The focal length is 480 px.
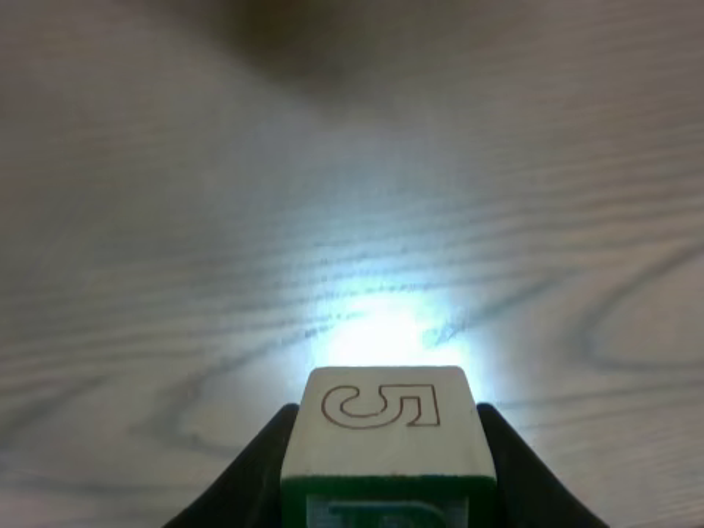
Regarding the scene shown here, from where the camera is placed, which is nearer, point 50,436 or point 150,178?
point 150,178

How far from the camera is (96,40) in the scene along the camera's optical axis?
17.6 centimetres

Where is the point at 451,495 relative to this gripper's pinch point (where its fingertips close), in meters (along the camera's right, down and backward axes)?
(0.010, -0.001, 0.028)

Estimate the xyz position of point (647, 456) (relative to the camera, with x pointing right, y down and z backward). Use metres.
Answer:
(0.169, 0.111, -0.261)

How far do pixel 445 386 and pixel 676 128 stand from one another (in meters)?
0.19

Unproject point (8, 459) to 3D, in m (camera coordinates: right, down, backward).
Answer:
(-0.164, 0.094, -0.235)

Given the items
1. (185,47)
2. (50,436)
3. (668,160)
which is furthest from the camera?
(50,436)

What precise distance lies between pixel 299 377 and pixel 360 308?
0.05 m

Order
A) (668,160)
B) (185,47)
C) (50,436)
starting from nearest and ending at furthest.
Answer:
1. (185,47)
2. (668,160)
3. (50,436)

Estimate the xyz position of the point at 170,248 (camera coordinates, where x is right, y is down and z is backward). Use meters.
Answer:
(-0.076, -0.006, -0.204)

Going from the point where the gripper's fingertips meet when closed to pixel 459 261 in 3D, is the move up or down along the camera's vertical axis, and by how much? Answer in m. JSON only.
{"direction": "up", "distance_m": 0.035}

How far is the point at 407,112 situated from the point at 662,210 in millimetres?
128

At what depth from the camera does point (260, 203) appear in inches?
7.86

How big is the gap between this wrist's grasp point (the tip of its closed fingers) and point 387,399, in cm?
1.8

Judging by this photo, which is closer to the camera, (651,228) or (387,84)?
(387,84)

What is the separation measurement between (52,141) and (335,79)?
4.36 inches

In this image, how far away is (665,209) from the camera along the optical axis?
0.21 metres

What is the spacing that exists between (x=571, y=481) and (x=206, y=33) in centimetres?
28.8

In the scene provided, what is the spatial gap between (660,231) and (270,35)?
192mm

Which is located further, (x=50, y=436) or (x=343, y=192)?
(x=50, y=436)

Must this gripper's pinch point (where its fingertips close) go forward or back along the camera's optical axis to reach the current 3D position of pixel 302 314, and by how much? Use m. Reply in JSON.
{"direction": "forward", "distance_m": 0.123}

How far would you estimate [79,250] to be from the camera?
0.664 feet

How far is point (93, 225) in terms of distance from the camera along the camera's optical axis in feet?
0.65

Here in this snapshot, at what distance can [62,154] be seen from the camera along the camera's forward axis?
0.19m

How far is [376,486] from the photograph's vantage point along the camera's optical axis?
6.6 cm

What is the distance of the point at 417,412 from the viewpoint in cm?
7.8

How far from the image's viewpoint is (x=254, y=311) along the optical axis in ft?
0.71
